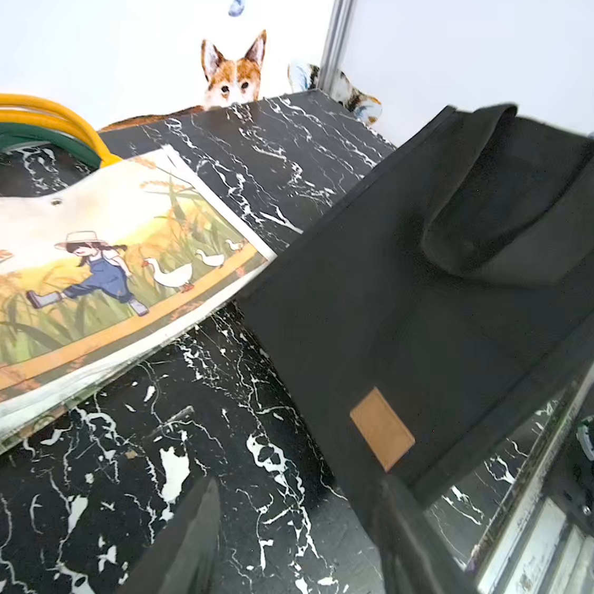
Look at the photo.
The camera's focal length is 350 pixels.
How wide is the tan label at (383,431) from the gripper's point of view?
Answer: The tan label at (383,431) is roughly 31 mm across.
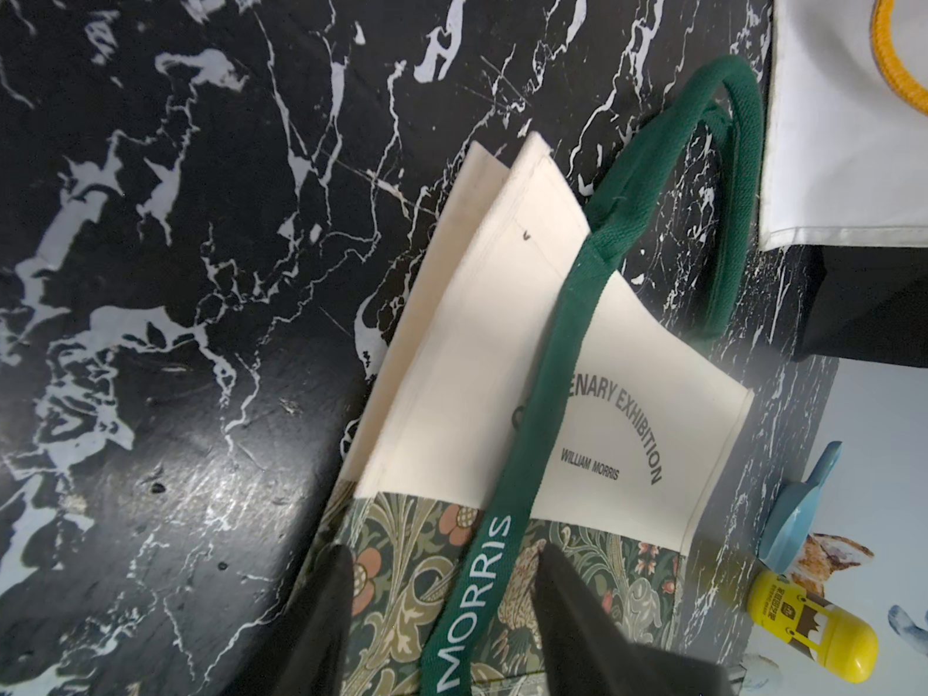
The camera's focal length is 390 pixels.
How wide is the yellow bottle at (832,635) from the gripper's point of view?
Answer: The yellow bottle at (832,635) is roughly 70 mm across.
